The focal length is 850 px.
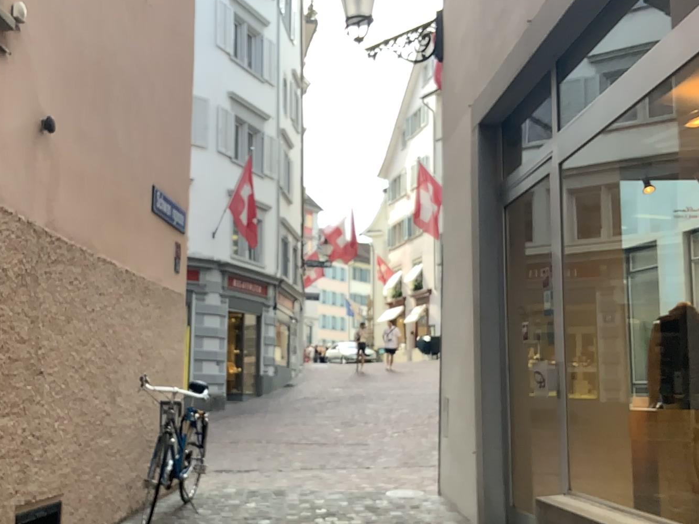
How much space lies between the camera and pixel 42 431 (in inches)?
175

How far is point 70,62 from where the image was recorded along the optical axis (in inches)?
191

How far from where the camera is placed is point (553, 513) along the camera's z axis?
4008mm

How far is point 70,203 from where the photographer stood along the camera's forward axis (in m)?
4.87

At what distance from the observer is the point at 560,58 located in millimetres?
4420
